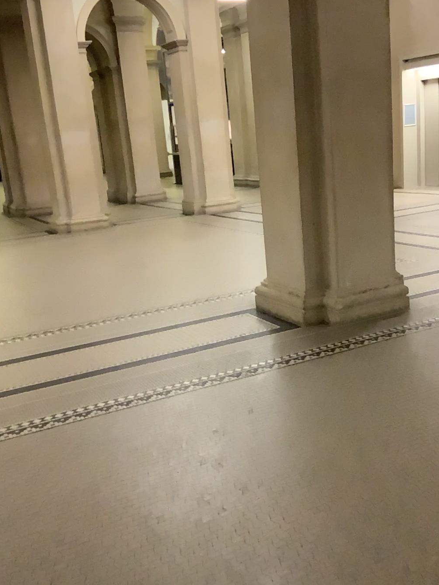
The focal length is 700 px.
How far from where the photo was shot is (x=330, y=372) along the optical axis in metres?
4.32

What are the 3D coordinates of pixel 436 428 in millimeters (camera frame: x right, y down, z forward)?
(1066, 671, 3384)

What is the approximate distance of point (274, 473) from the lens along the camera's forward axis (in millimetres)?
3100

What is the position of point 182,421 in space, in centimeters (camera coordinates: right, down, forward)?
(-20, 70, 379)

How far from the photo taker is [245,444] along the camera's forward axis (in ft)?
11.2

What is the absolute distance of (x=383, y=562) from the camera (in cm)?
239

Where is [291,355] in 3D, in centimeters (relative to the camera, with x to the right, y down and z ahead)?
(49, 43, 471)

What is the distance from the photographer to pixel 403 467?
304 centimetres

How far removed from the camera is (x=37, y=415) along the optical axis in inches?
160

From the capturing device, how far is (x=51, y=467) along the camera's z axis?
3.39 m

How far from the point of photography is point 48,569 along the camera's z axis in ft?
8.43

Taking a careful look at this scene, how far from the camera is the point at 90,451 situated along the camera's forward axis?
3.53 metres
